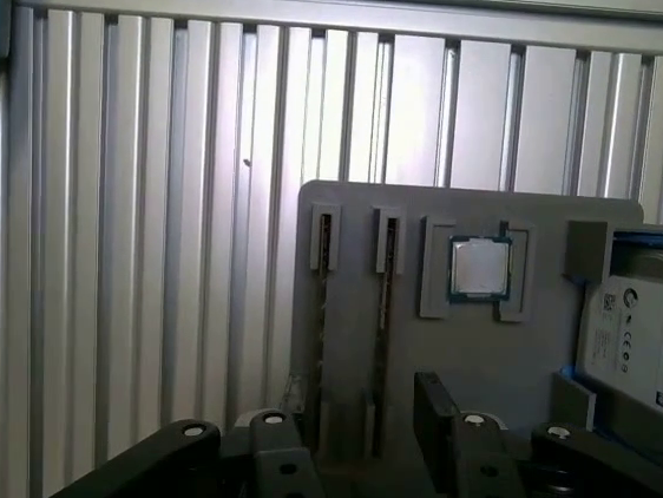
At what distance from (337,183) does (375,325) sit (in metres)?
0.09

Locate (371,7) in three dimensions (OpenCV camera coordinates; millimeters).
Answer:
(23, -140, 272)

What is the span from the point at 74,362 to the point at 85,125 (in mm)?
143

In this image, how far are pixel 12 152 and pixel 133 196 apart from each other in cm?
7.5

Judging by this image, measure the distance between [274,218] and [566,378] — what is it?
0.20m

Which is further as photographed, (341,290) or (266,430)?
(341,290)

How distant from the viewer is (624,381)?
9.23 inches

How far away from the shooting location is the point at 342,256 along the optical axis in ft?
0.89

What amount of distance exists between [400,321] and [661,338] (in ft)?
0.42

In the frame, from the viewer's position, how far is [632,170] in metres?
0.28

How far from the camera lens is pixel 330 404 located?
279 mm

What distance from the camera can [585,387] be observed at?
0.27 metres

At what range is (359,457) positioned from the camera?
0.923ft

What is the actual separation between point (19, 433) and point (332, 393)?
0.642ft

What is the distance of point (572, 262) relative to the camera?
268 mm

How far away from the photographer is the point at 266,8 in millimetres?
270

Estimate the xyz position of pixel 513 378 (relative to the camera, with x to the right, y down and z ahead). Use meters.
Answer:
(0.111, 0.079, 0.281)

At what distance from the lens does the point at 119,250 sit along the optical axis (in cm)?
27.7

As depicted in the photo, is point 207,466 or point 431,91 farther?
point 431,91

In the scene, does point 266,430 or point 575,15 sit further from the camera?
point 575,15

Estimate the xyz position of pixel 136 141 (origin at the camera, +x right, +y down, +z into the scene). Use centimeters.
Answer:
(-11.5, -6.3, 27.3)
